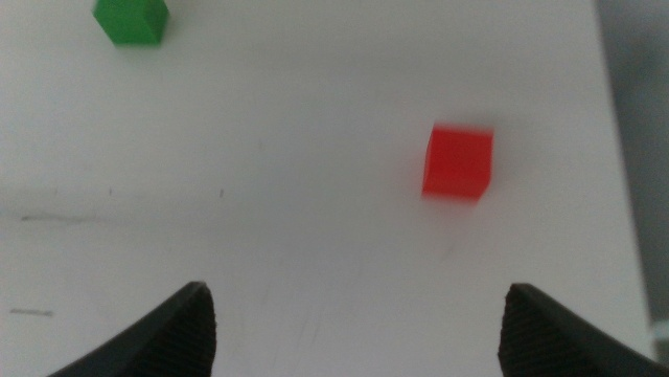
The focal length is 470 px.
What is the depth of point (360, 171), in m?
0.433
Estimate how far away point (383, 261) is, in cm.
39.9
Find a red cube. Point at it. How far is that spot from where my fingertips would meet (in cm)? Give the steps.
Where the fingertips would meet: at (356, 318), depth ≈ 11.9 cm
Red cube: at (458, 162), depth ≈ 37.8 cm
Ahead = object depth − fingertip depth = 37.8 − 11.9 = 25.9 cm
Right of the fingertips ≈ 9.7 cm
Down from the fingertips ≈ -5.4 cm
Total distance = √(ahead² + right² + down²) = √(25.9² + 9.7² + (-5.4)²) = 28.2 cm
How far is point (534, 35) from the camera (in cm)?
47.9
